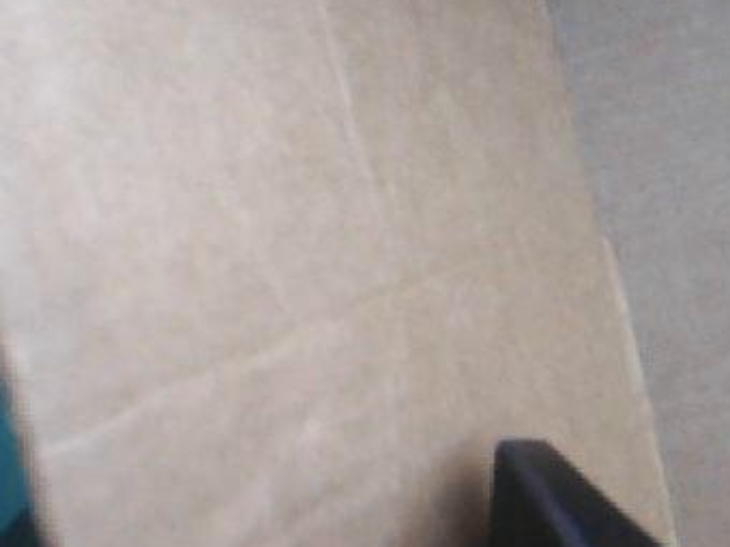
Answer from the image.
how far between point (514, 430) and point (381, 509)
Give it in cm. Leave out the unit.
3.2

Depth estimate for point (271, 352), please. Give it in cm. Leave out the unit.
10.1

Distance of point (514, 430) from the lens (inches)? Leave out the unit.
5.4

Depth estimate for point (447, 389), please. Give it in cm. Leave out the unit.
12.5

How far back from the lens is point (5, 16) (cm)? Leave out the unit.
8.1

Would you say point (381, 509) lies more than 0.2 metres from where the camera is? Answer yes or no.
no

